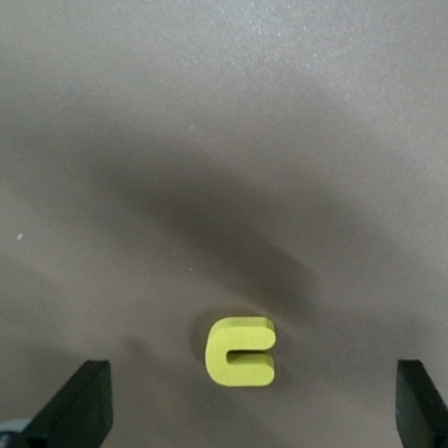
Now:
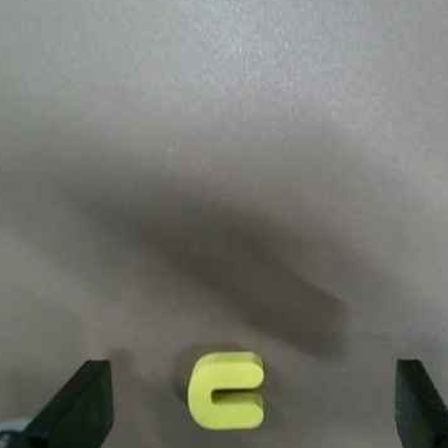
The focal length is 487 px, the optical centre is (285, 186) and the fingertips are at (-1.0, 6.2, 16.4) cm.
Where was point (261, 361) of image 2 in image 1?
[273, 326]
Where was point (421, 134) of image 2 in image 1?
[429, 116]
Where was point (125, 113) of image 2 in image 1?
[149, 90]
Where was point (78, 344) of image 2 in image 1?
[92, 312]
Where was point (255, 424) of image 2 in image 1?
[267, 383]
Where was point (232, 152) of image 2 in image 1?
[249, 130]
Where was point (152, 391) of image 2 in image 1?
[170, 350]
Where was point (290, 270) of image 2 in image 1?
[303, 243]
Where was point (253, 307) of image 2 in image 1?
[267, 275]
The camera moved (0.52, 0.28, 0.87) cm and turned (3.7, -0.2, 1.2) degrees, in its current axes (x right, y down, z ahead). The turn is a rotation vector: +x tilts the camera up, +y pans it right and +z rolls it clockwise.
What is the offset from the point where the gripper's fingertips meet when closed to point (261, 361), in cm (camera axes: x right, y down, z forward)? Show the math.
Match in image 1: (273, 326)
Lens distortion: small
Without the rotation = (273, 326) rotated by (-3.7, 0.2, -1.2) degrees = (278, 361)
Disparity in x = 278 - 261 = 17 px
Pixels from centre = 278 - 285 = -7 px
Depth = (focal length · move right - pixels from centre · move ahead) / disparity = (487 · 0.52 - (-7) · 0.87) / 17 = (253.24 - (-6.09)) / 17 = 259.33 / 17 = 15.3 cm
Right of the camera = (x - centre x) · depth / focal length = (261 - 285) · 15.3 / 487 = -0.8 cm
Down from the camera = (y - centre y) · depth / focal length = (361 - 186) · 15.3 / 487 = 5.5 cm
Offset = (right, down, depth) - fingertips = (-0.8, 5.5, 15.3) - (-1.0, 6.2, 16.4) = (0.2, -0.7, -1.1) cm
Between the fingers? yes
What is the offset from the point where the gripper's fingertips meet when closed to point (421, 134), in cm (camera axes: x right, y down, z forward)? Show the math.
Match in image 1: (429, 116)
Lens distortion: small
Without the rotation = (429, 116) rotated by (-3.7, 0.2, -1.2) degrees = (429, 145)
Disparity in y = 145 - 134 = 11 px
Pixels from centre = 145 - 186 = -41 px
Depth = (focal length · move down - pixels from centre · move ahead) / disparity = (487 · 0.28 - (-41) · 0.87) / 11 = (136.36 - (-35.67)) / 11 = 172.03 / 11 = 15.6 cm
Right of the camera = (x - centre x) · depth / focal length = (421 - 285) · 15.6 / 487 = 4.4 cm
Down from the camera = (y - centre y) · depth / focal length = (134 - 186) · 15.6 / 487 = -1.7 cm
Offset = (right, down, depth) - fingertips = (4.4, -1.7, 15.6) - (-1.0, 6.2, 16.4) = (5.4, -7.9, -0.8) cm
Between the fingers? no
